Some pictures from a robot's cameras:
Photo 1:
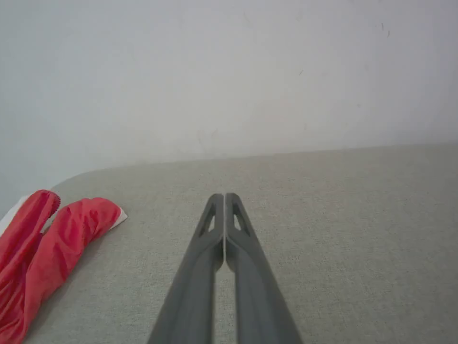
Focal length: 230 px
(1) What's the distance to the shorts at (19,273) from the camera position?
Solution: Around 22.7 cm.
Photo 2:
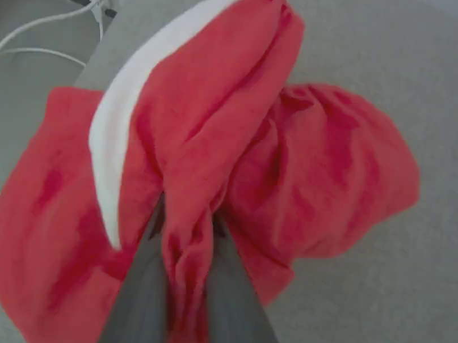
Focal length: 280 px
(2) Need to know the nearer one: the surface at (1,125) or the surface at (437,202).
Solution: The surface at (437,202).
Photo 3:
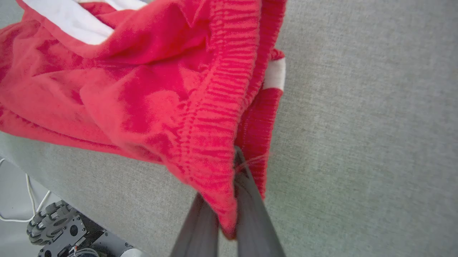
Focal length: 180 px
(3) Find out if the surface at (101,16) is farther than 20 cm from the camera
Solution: Nope.
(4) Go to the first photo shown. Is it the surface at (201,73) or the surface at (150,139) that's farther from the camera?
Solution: The surface at (150,139).
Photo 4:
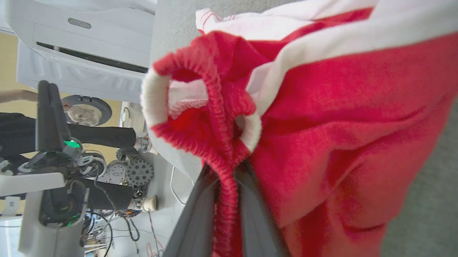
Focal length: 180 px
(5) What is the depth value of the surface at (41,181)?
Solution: Around 19.2 cm.
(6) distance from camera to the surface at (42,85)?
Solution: Around 20.8 cm.
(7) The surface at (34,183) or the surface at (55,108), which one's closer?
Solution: The surface at (34,183).
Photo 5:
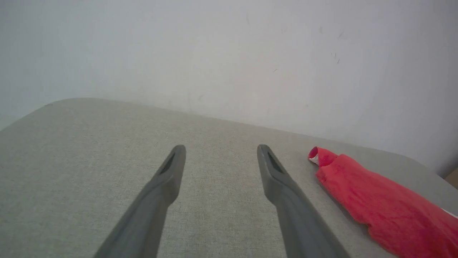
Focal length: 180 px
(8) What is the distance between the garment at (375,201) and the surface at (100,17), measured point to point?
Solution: Around 66.5 cm.
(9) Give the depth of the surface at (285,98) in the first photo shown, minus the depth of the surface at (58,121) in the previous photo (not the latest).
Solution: 31.4 cm.
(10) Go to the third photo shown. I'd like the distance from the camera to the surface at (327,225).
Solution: Around 10.4 cm.
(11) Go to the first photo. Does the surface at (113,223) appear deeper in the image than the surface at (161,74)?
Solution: Nope.
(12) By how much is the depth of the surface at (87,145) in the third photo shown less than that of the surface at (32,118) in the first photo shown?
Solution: 39.0 cm.
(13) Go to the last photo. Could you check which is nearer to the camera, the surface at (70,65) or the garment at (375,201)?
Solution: The garment at (375,201).
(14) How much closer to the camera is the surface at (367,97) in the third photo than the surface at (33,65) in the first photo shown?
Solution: 36.2 cm.
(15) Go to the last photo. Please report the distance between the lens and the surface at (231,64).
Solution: Around 50.9 cm.
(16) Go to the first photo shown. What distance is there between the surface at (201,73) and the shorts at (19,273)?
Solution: Around 43.3 cm.
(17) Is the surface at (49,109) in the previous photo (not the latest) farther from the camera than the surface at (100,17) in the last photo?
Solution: Nope.
